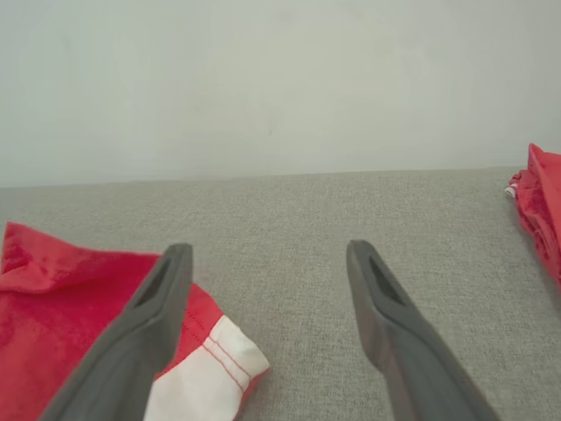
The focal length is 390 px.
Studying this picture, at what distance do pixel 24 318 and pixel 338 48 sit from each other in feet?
1.447

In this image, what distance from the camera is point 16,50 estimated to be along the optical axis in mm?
560

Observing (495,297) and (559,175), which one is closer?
(495,297)

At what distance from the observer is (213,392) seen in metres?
0.168

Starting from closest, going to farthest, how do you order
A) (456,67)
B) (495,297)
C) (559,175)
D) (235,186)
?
(495,297) < (559,175) < (235,186) < (456,67)

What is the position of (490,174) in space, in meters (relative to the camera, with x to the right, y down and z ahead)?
(0.196, -0.034, 0.363)

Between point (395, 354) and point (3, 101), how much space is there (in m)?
0.713

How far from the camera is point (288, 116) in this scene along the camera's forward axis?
0.536 metres

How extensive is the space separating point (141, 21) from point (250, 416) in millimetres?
506

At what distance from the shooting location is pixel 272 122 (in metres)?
0.543

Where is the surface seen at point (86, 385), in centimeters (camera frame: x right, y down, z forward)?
(-3.3, 3.0, 6.4)

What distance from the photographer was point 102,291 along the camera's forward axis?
18.9 centimetres

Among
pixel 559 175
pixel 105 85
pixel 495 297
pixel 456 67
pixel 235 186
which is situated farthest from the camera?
pixel 105 85

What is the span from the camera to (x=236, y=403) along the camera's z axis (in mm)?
170

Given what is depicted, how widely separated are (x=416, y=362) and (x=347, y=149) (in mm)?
487

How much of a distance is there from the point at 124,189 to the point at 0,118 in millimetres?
366

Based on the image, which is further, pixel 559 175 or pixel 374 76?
pixel 374 76

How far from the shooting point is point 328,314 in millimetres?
219

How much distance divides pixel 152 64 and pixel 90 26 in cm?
9.3

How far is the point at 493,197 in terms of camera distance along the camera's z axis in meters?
0.315

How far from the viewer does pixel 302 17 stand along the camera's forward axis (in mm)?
479

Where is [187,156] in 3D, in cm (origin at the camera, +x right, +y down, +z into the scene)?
(-13.8, -7.9, 59.1)

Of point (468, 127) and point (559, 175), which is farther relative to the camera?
point (468, 127)
